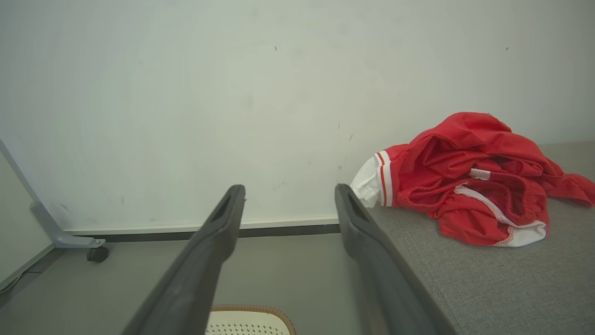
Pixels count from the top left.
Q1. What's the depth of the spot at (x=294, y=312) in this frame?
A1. 56.6 cm.

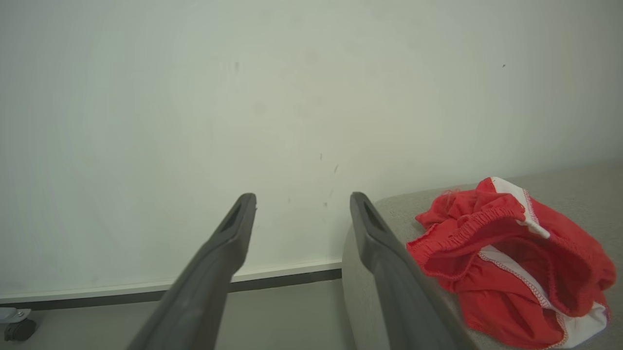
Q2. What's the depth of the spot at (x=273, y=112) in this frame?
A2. 48.9 cm.

